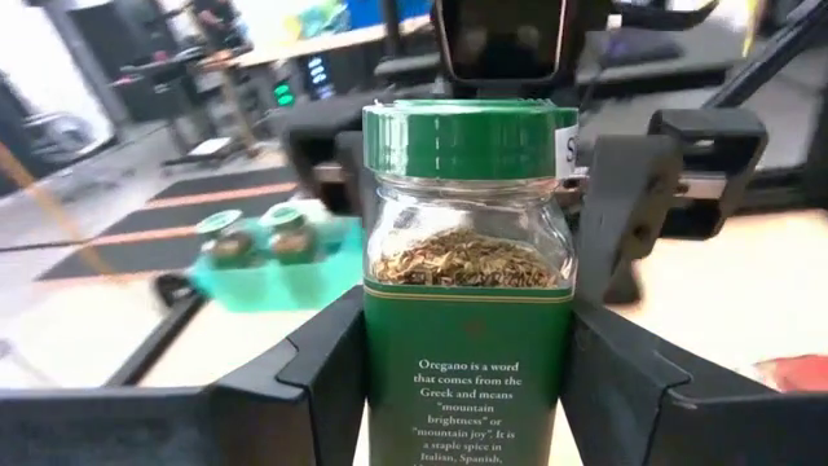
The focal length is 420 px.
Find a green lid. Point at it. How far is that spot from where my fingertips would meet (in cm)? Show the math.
Where the fingertips would meet: pixel (456, 310), depth: about 11.0 cm
Green lid: pixel (444, 140), depth: about 7.2 cm
Ahead = object depth - fingertip depth = 7.2 - 11.0 = -3.8 cm
Right of the fingertips: about -0.5 cm
Down from the fingertips: about -3.6 cm
Total distance = sqrt(ahead^2 + right^2 + down^2) = sqrt((-3.8)^2 + (-0.5)^2 + (-3.6)^2) = 5.3 cm
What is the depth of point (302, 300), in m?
0.477
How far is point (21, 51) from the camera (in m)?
3.746
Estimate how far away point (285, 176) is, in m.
3.568
